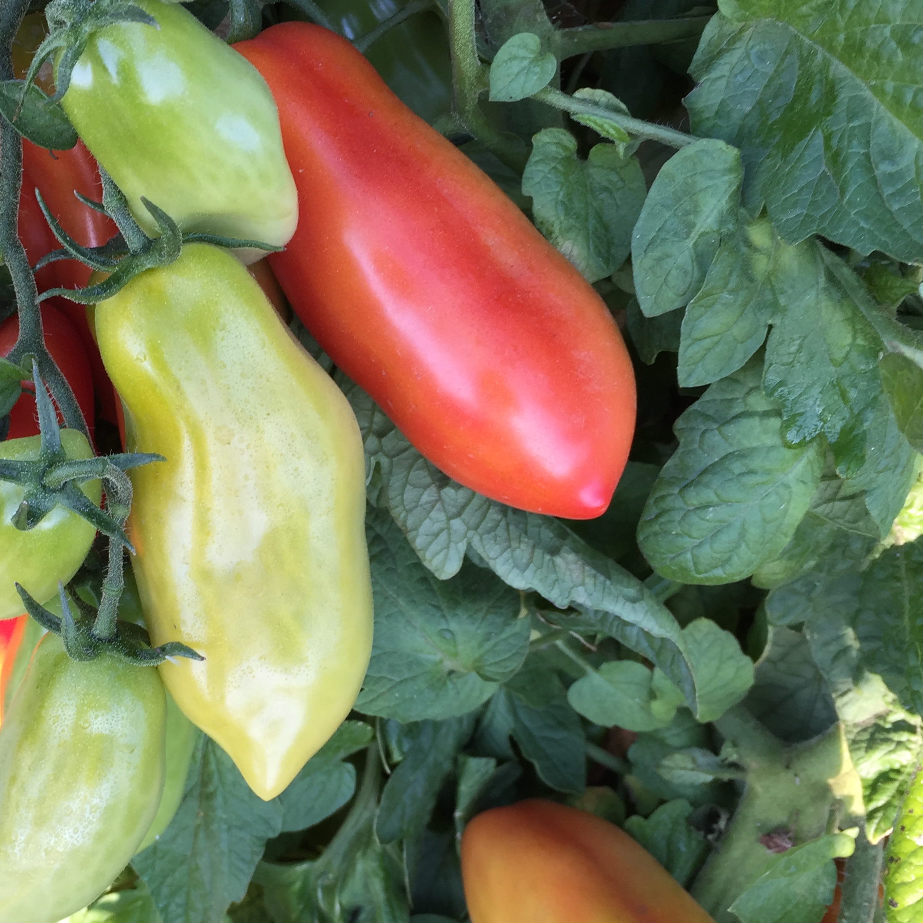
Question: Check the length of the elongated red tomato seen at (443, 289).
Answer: 10.7 cm

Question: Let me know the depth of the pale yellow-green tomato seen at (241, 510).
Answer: 32.1 cm

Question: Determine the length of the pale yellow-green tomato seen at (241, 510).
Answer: 9.4 cm

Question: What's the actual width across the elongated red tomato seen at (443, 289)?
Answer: 4.3 cm

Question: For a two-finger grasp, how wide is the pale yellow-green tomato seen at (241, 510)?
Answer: 4.1 cm

